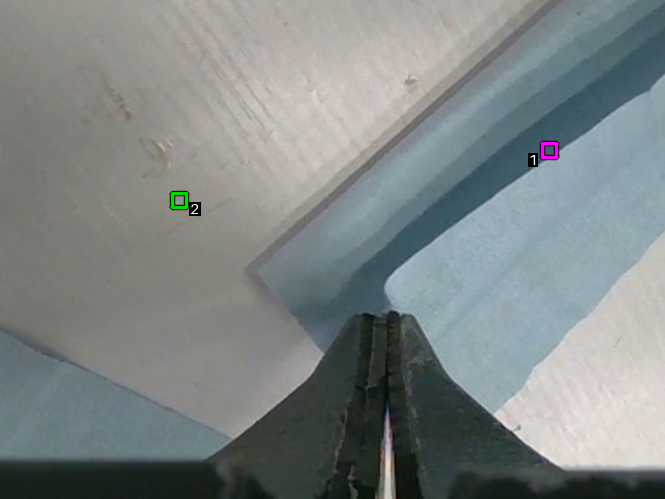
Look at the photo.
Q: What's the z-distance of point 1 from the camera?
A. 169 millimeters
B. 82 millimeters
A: A
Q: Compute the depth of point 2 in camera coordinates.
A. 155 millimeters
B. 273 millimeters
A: A
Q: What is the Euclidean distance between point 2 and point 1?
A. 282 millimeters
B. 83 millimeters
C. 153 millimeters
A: B
